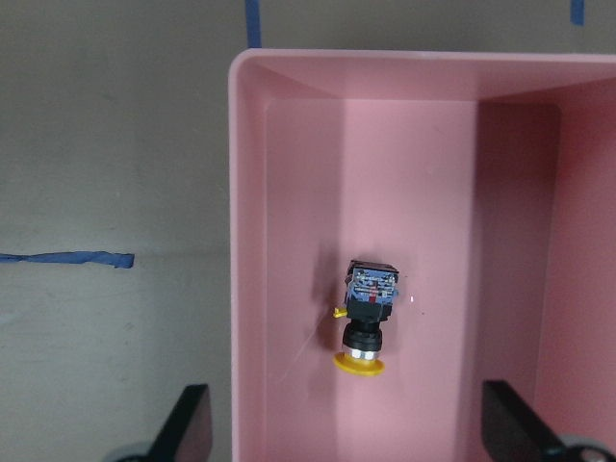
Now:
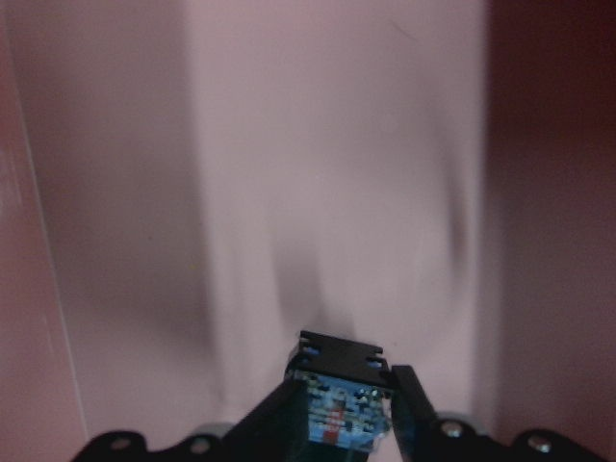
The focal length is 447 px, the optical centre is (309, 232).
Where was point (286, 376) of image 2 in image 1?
on the gripper
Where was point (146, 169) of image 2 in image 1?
[308, 179]
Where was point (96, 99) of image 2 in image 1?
[290, 146]
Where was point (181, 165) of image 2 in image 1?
[324, 177]
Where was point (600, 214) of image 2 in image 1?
[518, 213]
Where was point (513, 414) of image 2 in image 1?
[476, 315]
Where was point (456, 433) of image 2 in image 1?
on the gripper
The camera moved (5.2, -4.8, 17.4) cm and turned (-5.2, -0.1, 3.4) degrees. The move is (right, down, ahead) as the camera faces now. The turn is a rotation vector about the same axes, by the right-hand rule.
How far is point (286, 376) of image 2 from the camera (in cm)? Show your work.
Same point in image 1: it moves with the camera, so can't triangulate
Estimated depth ≈ 14.8 cm
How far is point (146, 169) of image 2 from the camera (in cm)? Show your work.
Same point in image 1: (308, 179)
Lens distortion: small
With the camera's turn undone = (308, 179) rotated by (5.2, 0.1, -3.4) degrees = (304, 137)
Shift in x = 304 - 146 = 158 px
Pixels from centre = 304 - 309 = -5 px
Depth = (focal length × move right - pixels from centre × move ahead) / shift = (447 × 5.2 - (-5) × 17.4) / 158 = (2324.4 - (-87)) / 158 = 2411.4 / 158 = 15.3 cm
